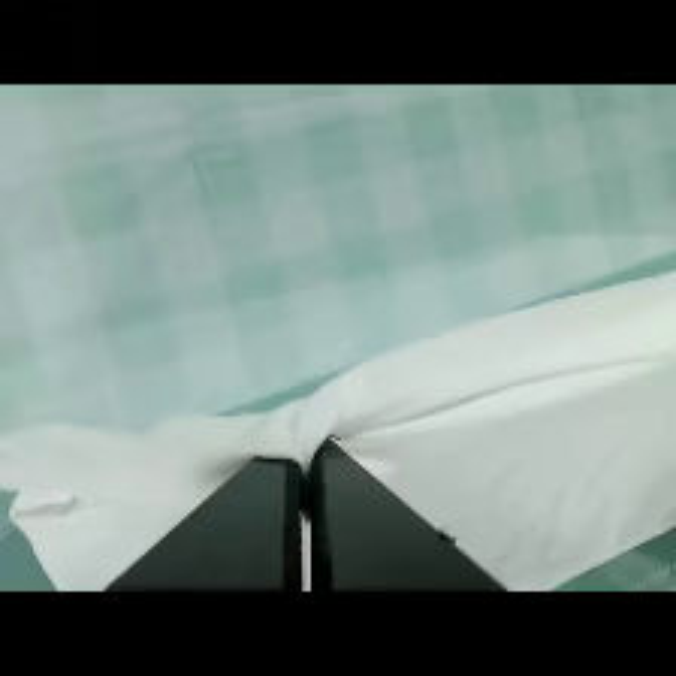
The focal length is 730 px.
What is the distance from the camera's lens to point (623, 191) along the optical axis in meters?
0.576

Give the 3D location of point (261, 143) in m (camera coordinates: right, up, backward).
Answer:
(-0.034, 0.131, -0.459)

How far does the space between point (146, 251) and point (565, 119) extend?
33.9 cm

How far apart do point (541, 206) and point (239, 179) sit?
236mm

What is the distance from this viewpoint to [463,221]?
517 millimetres

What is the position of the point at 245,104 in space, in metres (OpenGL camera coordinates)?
(-0.043, 0.155, -0.456)

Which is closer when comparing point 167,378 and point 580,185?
point 167,378

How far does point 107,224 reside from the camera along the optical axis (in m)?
0.421

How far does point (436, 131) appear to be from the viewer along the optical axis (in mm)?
509

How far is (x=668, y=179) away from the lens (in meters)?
0.595

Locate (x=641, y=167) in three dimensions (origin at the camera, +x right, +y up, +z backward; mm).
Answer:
(263, 147, -584)

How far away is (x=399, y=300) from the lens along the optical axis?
0.495 meters

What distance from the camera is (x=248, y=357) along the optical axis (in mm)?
452

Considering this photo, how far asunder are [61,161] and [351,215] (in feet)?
0.601

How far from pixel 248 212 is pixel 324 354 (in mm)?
103

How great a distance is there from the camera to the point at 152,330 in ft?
1.407

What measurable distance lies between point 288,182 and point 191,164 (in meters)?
0.063

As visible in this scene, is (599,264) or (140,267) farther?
(599,264)

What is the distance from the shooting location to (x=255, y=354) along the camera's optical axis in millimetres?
454

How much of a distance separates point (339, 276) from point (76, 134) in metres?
0.181

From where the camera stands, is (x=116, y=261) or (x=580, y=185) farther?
(x=580, y=185)
